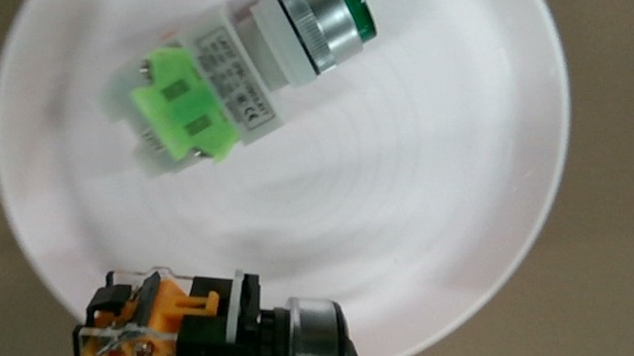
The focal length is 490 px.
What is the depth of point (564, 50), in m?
0.164
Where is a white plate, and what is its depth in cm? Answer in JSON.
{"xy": [398, 197], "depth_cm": 18.4}
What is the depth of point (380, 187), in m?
0.183
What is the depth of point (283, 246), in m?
0.192
